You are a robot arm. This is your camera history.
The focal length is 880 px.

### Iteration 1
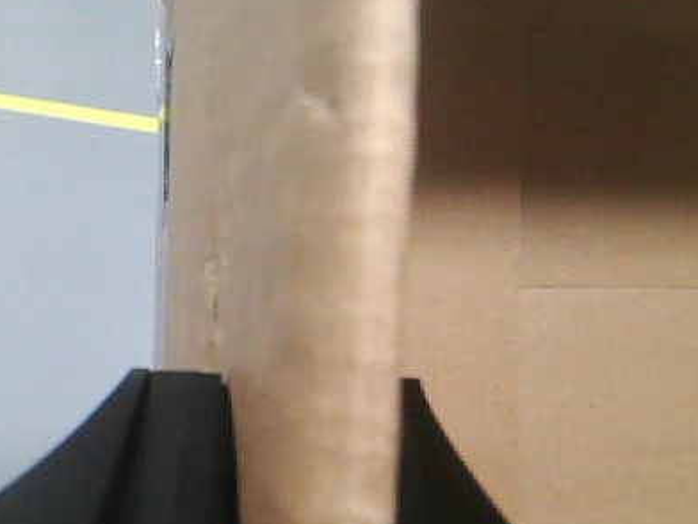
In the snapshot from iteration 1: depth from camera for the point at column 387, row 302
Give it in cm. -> Its depth is about 8.0 cm.

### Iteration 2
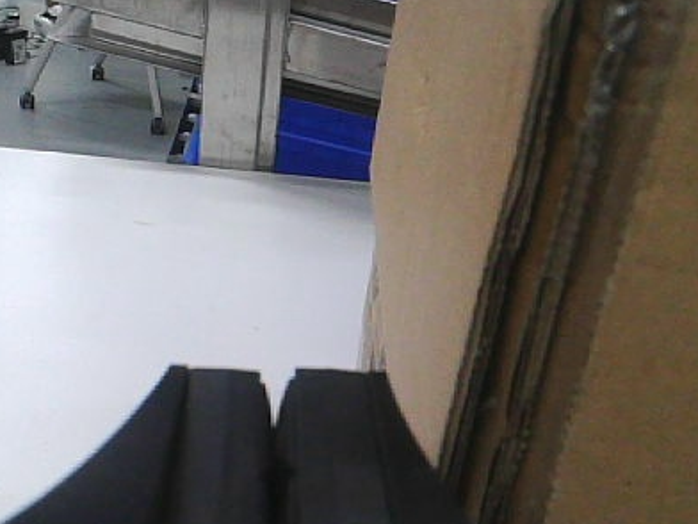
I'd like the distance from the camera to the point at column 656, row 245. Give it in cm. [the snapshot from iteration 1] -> Close to 36.8 cm.
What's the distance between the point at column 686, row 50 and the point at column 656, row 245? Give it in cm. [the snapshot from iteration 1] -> approx 8.2 cm
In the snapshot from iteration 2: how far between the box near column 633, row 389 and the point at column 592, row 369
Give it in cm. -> Approximately 0.6 cm.
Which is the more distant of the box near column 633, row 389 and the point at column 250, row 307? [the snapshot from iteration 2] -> The point at column 250, row 307 lies farther out.
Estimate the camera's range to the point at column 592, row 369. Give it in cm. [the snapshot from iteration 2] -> Around 11.6 cm.
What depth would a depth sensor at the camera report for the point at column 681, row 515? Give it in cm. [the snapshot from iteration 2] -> The point at column 681, row 515 sits about 12.8 cm away.
